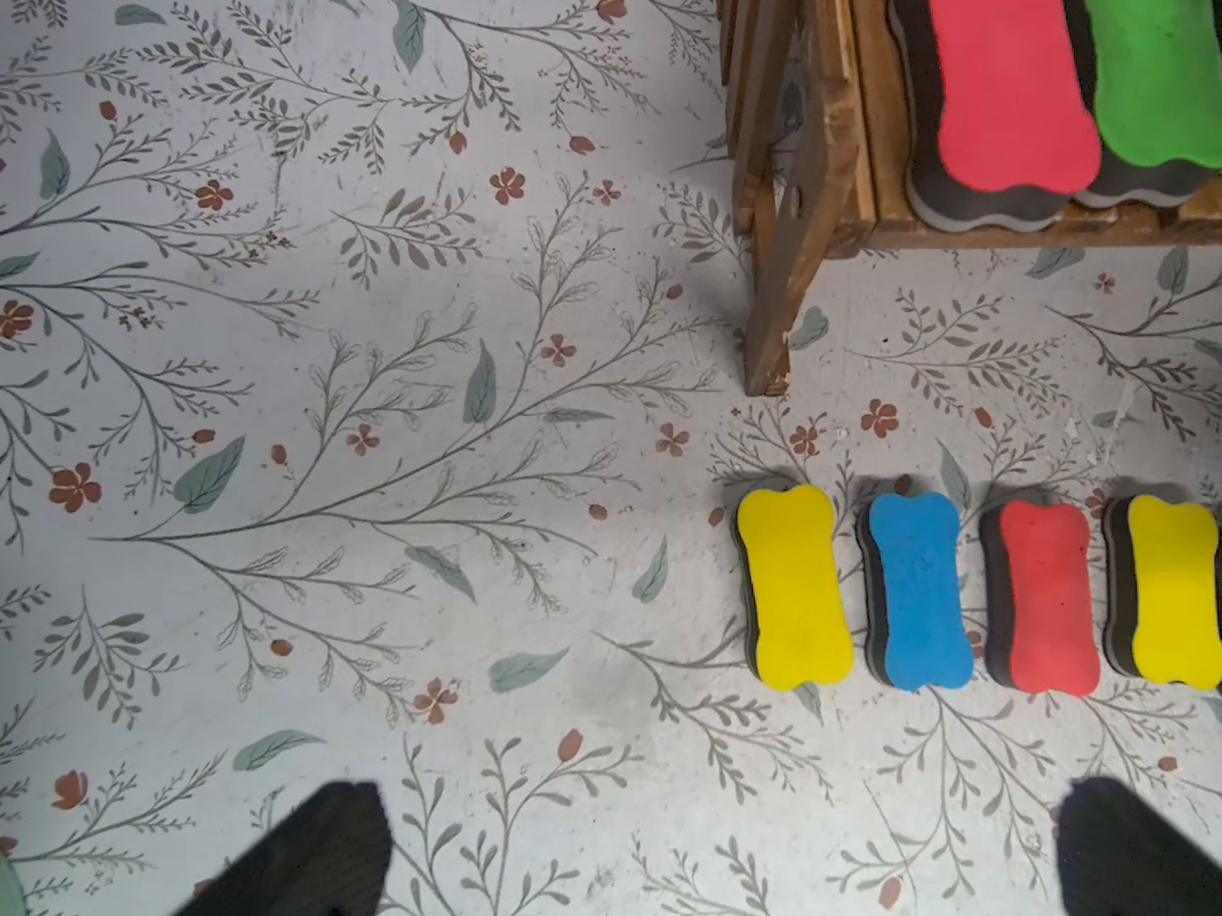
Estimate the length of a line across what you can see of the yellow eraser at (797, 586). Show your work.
Physical span ~ 3.4 cm
Opposite edges: (752, 592), (838, 581)
Span in the image = sqrt((838 - 752)**2 + (592 - 581)**2) = 87 px
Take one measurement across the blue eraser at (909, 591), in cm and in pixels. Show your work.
Physical span ~ 3.5 cm
Opposite edges: (869, 594), (959, 589)
Span in the image = sqrt((959 - 869)**2 + (594 - 589)**2) = 90 px
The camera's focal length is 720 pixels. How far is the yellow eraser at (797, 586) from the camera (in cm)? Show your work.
Distance from the camera = focal length * physical span / span in the image = 720 * 3.4 / 87 = 28.1 cm
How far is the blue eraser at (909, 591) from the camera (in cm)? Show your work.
Distance from the camera = focal length * physical span / span in the image = 720 * 3.5 / 90 = 28.0 cm
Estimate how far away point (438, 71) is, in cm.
34.3
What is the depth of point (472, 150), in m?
0.334
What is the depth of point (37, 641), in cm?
26.9
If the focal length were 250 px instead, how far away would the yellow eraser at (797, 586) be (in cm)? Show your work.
Distance from the camera = focal length * physical span / span in the image = 250 * 3.4 / 87 = 9.8 cm
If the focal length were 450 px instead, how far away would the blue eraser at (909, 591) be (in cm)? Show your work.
Distance from the camera = focal length * physical span / span in the image = 450 * 3.5 / 90 = 17.5 cm
